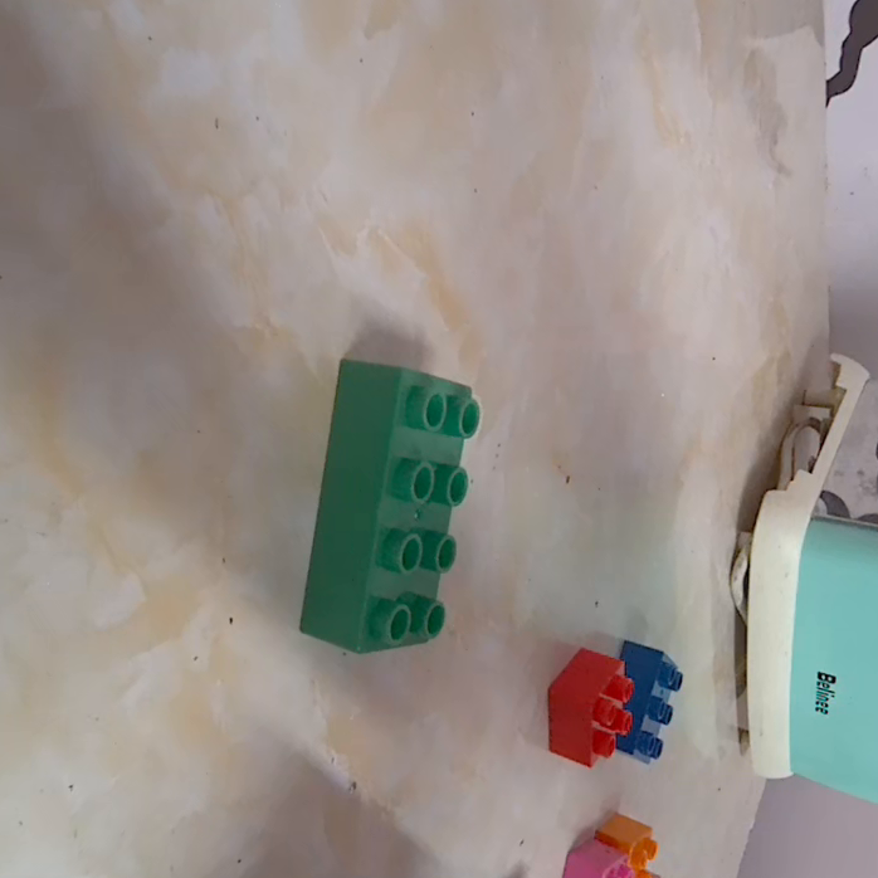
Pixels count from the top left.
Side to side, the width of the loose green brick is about three centimetres.
